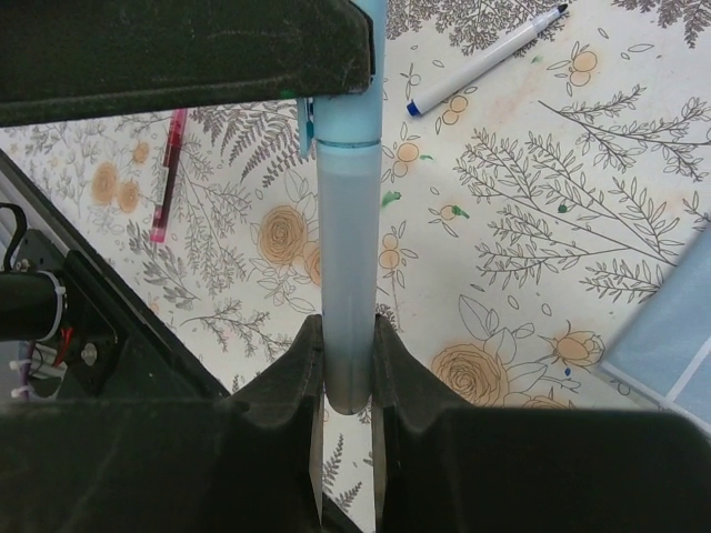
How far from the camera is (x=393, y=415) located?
2.70 inches

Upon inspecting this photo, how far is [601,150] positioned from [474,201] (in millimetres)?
61

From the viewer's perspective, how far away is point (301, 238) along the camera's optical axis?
278 mm

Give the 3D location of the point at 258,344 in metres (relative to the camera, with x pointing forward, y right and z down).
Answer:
(0.291, -0.065, 0.049)

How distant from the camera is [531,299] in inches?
8.21

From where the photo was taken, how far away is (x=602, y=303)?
19.4cm

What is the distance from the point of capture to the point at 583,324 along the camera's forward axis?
197mm

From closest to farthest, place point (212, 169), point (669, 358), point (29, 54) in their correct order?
point (29, 54) → point (669, 358) → point (212, 169)

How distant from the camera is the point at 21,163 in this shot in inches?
18.70

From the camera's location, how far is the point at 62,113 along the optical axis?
73 mm

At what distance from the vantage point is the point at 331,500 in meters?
0.258

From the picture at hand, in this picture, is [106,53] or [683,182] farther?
[683,182]

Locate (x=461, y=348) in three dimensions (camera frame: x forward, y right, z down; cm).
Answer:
(22.4, 5.4, 3.9)

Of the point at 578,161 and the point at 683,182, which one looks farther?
the point at 578,161

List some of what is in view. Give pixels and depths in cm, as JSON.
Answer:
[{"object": "blue marker", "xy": [350, 244], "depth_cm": 10.0}, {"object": "thin white pen", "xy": [489, 50], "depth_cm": 21.9}]

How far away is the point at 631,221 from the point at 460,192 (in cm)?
7.9

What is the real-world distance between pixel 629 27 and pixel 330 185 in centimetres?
18.8

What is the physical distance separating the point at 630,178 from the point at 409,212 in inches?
4.16
